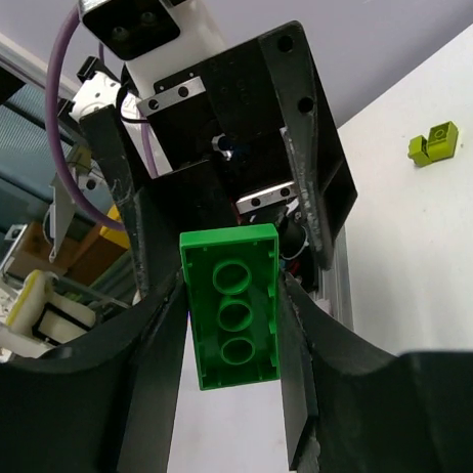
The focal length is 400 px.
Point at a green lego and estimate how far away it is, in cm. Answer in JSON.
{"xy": [229, 263], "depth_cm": 13.0}
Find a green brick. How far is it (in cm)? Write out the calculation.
Location: (441, 142)
Endpoints: (438, 160), (446, 123)
Apparent size = sqrt((446 - 438)**2 + (160 - 123)**2) = 38 px
Physical size ~ 5.4 cm
Distance = focal length * physical size / apparent size = 400 * 5.4 / 38 = 56.8 cm
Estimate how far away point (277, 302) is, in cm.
14.3
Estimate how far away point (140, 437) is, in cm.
8.0
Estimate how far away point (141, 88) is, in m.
0.246
